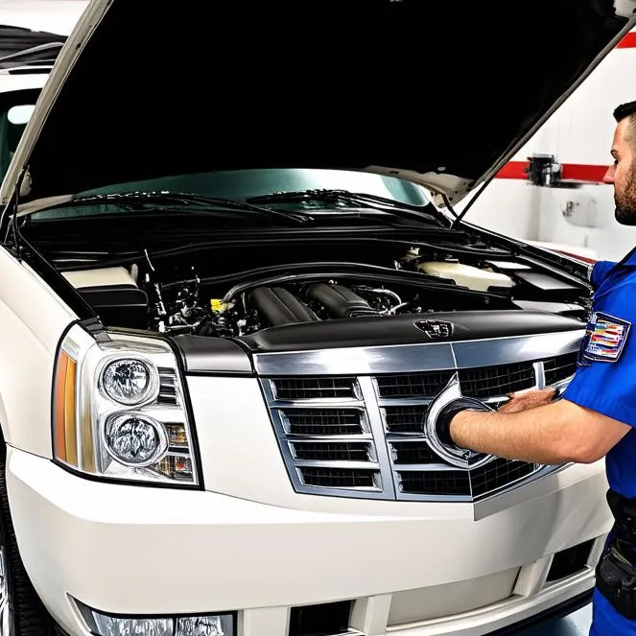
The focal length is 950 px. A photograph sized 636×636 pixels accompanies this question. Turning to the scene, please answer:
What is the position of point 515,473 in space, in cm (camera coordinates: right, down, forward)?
(47, 37, 224)

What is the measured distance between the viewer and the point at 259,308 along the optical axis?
2.63m

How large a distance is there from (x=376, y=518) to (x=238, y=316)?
31.6 inches

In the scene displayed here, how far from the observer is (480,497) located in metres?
2.14

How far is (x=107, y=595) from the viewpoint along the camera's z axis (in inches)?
77.3

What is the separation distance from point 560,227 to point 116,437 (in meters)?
7.46

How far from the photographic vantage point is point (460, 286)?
2907 mm

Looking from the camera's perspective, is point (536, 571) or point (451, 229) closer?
point (536, 571)

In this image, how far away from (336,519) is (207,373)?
0.41 m

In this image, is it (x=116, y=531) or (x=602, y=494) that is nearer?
(x=116, y=531)

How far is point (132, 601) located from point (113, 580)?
0.06 metres

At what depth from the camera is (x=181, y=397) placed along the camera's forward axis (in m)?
2.03

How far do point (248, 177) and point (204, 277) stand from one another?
88cm

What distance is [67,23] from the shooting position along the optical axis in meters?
11.0

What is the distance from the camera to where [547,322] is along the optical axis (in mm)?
2387

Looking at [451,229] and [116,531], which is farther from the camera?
[451,229]

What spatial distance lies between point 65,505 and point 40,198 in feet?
4.41

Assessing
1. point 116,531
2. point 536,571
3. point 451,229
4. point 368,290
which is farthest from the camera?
point 451,229

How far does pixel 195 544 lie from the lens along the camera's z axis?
1941mm

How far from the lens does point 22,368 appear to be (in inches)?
91.3

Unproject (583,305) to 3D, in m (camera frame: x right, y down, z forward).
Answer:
(0.82, -0.04, 2.88)

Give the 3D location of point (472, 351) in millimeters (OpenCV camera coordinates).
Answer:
(358, 78, 2175)

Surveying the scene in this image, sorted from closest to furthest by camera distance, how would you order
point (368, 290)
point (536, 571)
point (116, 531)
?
point (116, 531)
point (536, 571)
point (368, 290)
